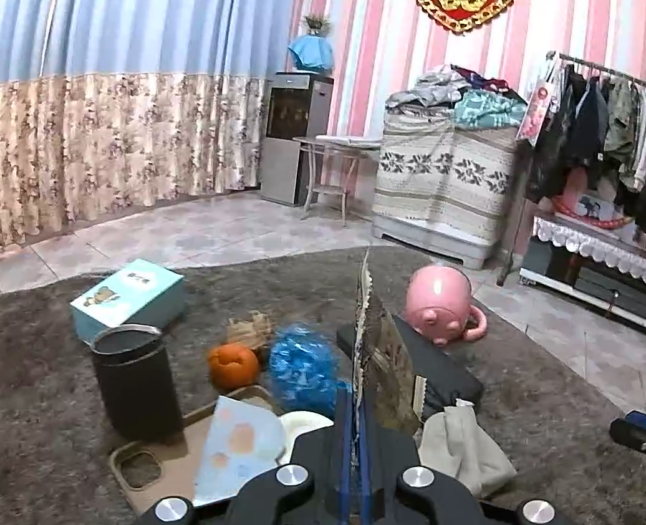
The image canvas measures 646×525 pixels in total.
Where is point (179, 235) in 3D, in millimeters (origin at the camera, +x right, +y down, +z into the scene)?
(-825, -169, 2112)

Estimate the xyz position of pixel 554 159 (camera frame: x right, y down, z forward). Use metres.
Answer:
(1.111, -0.540, 1.602)

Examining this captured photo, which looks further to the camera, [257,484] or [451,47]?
[451,47]

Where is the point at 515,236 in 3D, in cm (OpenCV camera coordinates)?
(111.9, -17.8, 205.7)

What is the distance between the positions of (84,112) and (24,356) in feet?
7.04

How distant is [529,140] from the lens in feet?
5.57

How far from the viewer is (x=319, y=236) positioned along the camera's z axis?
2.31 m

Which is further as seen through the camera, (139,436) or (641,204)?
(641,204)

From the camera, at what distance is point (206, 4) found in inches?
84.98

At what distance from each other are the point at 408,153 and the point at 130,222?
5.768ft

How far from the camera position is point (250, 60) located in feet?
8.64

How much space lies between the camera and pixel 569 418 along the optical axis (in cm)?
30.4

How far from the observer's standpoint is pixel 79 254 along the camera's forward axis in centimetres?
175.9

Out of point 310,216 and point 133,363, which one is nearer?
point 133,363

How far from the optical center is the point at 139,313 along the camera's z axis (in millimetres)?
337

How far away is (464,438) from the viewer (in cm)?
24.2

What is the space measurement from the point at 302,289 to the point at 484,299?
1.50 metres

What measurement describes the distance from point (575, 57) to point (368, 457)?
265.1cm

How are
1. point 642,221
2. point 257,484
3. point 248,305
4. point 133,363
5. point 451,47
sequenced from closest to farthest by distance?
1. point 257,484
2. point 133,363
3. point 248,305
4. point 642,221
5. point 451,47

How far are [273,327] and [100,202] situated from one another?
7.441ft

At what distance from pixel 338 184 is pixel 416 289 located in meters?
2.48

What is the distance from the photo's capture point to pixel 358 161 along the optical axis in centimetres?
267.7

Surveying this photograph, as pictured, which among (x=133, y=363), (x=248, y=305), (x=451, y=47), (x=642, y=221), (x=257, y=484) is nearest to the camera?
(x=257, y=484)
